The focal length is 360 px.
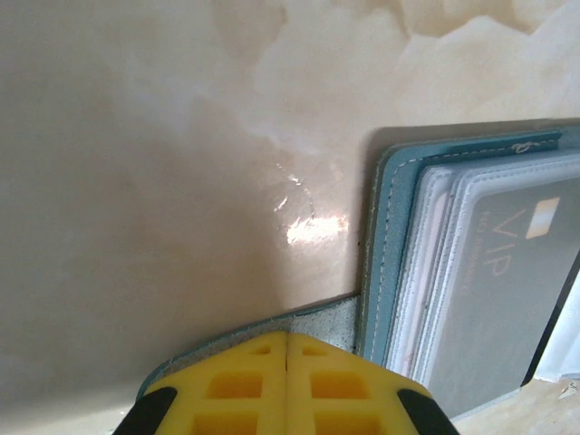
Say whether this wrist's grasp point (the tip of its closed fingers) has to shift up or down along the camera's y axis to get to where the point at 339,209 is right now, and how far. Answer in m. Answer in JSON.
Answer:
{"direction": "up", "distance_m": 0.037}

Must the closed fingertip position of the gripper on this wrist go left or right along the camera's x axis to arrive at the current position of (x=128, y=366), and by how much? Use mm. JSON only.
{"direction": "left", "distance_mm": 37}

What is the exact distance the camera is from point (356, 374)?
71mm

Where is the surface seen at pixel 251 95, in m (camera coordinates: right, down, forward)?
(-0.006, -0.023, 0.066)

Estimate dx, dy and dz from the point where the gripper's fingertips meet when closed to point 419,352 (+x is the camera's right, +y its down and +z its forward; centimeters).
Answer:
(3.8, 0.3, 0.8)

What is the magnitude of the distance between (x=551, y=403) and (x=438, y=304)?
0.154 meters

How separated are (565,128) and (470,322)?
0.061 meters

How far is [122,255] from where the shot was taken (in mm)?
70

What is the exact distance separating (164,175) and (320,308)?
0.174 ft

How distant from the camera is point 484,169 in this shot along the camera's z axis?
8.1cm

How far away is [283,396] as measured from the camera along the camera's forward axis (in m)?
0.062

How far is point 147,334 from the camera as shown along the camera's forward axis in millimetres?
79

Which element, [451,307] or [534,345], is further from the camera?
[534,345]

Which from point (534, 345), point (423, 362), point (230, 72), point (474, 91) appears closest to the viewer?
point (230, 72)

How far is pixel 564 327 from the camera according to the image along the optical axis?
129 mm

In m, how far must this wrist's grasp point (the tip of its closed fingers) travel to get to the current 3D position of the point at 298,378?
0.026

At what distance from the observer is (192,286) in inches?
3.09

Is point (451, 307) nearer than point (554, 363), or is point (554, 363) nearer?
point (451, 307)

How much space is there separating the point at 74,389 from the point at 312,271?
0.060m

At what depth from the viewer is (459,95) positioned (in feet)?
0.270

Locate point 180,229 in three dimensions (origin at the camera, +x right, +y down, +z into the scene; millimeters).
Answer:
(-21, 2, 72)

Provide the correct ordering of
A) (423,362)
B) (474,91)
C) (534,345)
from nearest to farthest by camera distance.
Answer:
(474,91)
(423,362)
(534,345)

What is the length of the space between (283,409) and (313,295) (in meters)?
0.036

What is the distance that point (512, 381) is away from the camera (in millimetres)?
132

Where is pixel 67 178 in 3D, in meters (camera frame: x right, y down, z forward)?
(-0.037, -0.007, 0.061)

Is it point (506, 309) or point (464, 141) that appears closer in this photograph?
point (464, 141)

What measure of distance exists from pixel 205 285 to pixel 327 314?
34 millimetres
